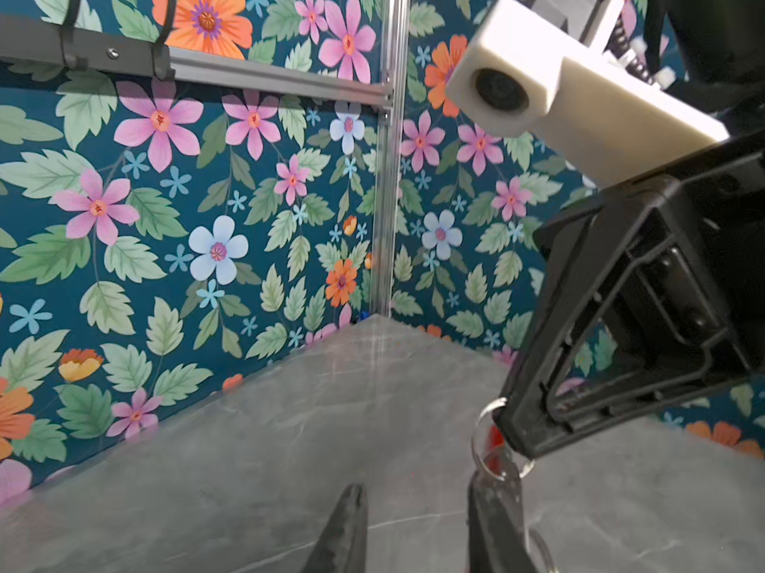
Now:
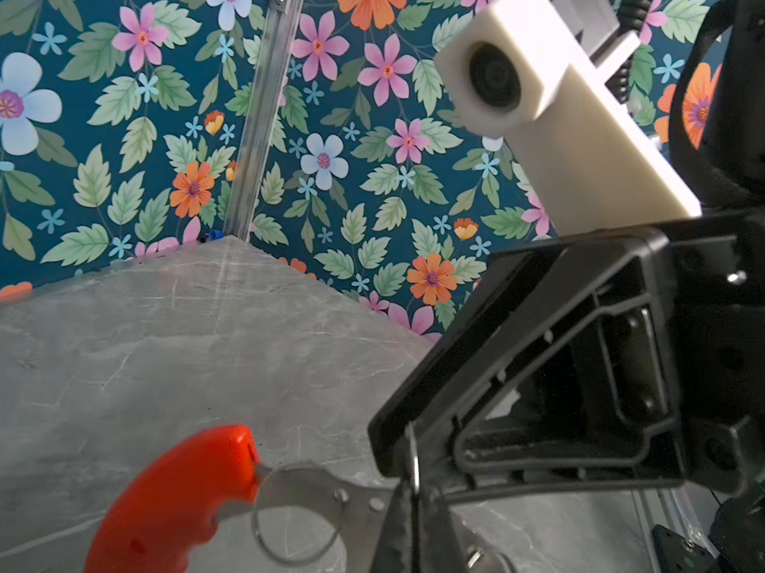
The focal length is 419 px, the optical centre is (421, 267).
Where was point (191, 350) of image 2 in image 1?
[350, 415]
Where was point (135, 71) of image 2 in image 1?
[290, 205]
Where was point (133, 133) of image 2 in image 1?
[294, 250]
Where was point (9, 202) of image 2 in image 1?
[223, 317]
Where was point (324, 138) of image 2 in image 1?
[437, 215]
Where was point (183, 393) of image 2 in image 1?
[345, 451]
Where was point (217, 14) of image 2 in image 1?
[341, 144]
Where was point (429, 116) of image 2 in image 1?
[525, 171]
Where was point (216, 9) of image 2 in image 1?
[339, 141]
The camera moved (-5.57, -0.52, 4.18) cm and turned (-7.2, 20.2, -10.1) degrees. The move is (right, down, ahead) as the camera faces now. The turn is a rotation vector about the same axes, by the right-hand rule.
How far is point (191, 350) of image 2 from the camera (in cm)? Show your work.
Same point in image 1: (350, 415)
Lens distortion: small, but non-square pixels can throw off triangulation
Depth ≈ 46.2 cm
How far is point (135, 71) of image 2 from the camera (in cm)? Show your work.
Same point in image 1: (290, 205)
Lens distortion: small, but non-square pixels can throw off triangulation
Depth ≈ 49.2 cm
